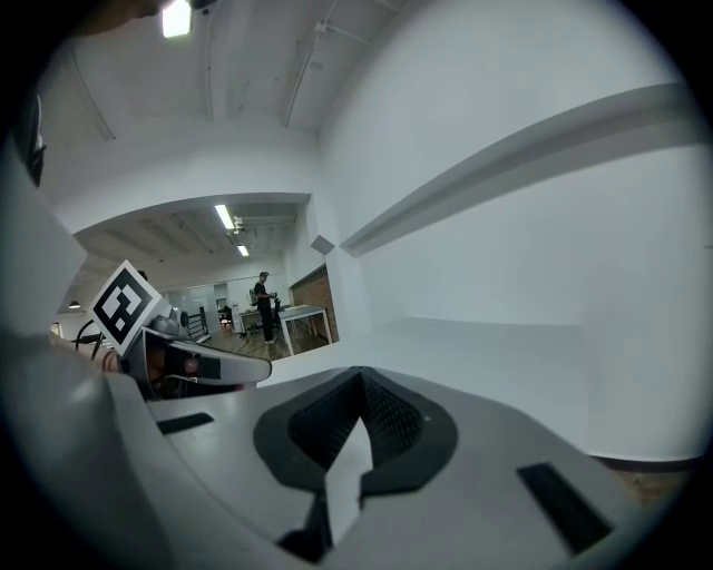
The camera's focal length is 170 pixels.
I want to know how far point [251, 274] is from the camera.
589.2cm.

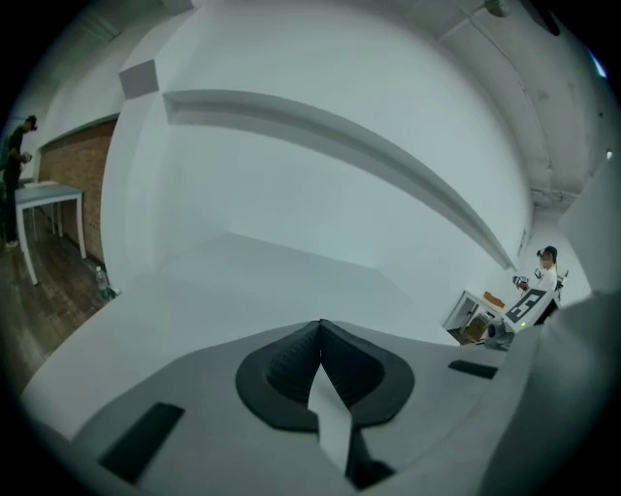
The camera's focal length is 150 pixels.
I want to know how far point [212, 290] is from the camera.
33.8cm.

